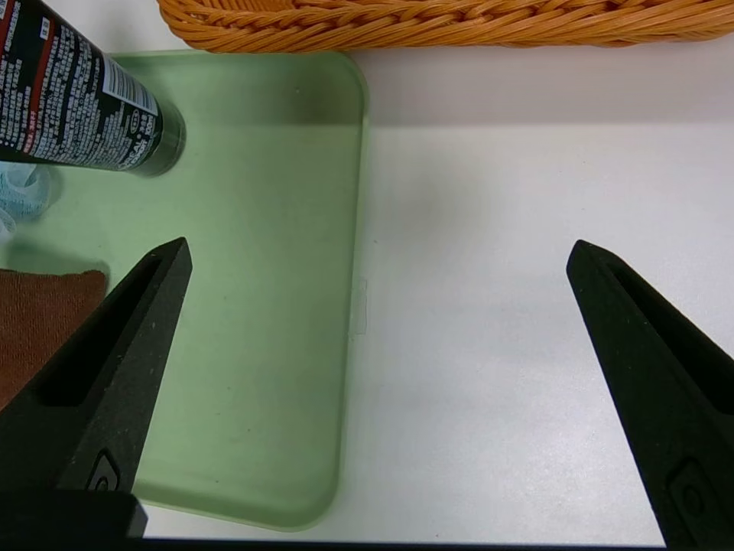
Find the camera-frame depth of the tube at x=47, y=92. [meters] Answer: 0.21 m
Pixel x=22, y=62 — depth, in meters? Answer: 0.20 m
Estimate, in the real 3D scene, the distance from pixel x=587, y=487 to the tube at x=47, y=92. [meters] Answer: 0.32 m
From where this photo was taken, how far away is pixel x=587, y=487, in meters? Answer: 0.26 m
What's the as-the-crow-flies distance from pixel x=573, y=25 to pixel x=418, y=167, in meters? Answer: 0.11 m
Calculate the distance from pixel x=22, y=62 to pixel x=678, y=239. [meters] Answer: 0.31 m
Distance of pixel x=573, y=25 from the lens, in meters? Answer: 0.19 m
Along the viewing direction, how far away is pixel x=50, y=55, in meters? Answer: 0.20 m
